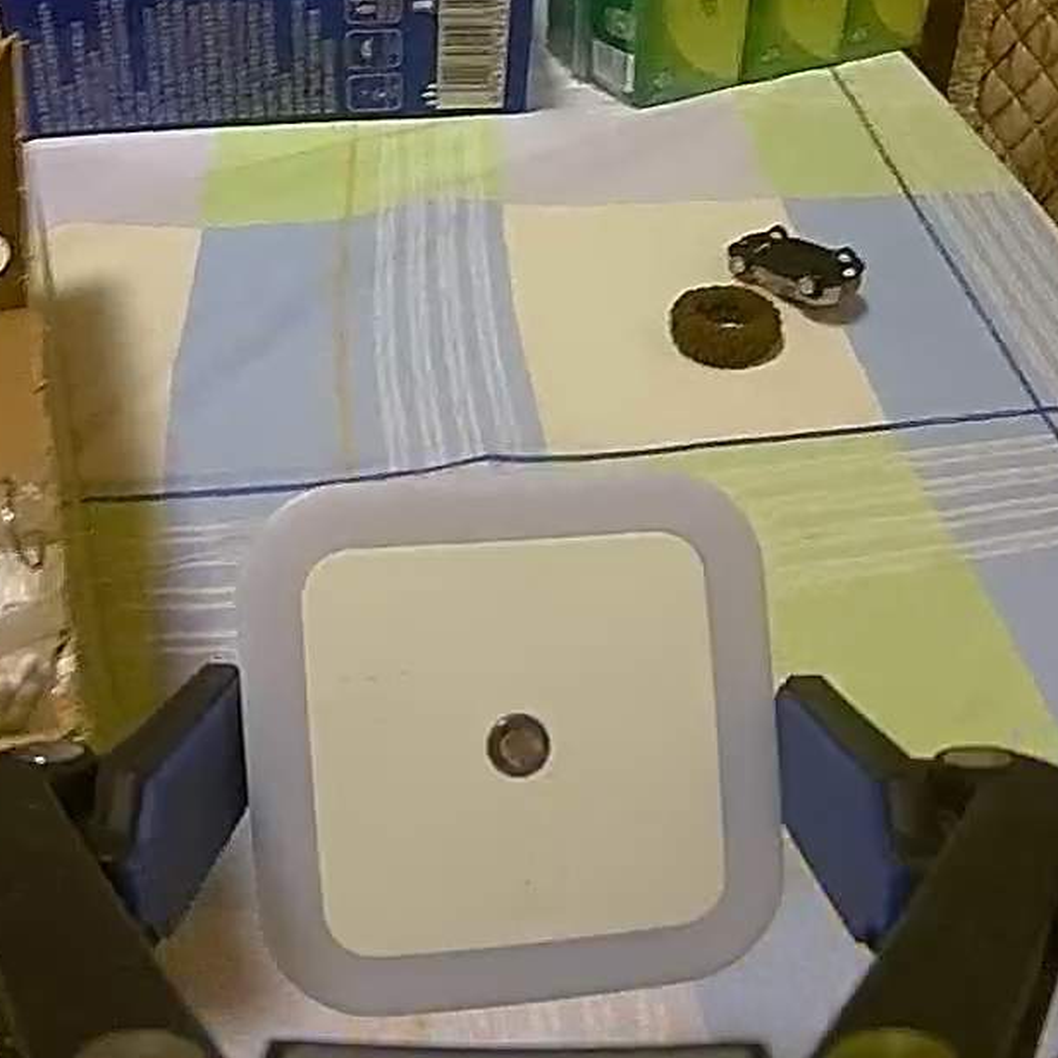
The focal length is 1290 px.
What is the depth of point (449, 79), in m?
0.68
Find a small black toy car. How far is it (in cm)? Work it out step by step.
Location: (776, 262)
Edges: (729, 247), (857, 288)
Span in pixels = √((857 - 729)² + (288 - 247)²) = 134 px
Actual span ≈ 6.3 cm
Distance = focal length × actual span / span in pixels = 1290 × 6.3 / 134 = 60.6 cm
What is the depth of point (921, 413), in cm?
52.6
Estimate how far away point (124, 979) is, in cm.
6.7
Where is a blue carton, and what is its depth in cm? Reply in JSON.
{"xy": [241, 45], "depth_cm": 64.0}
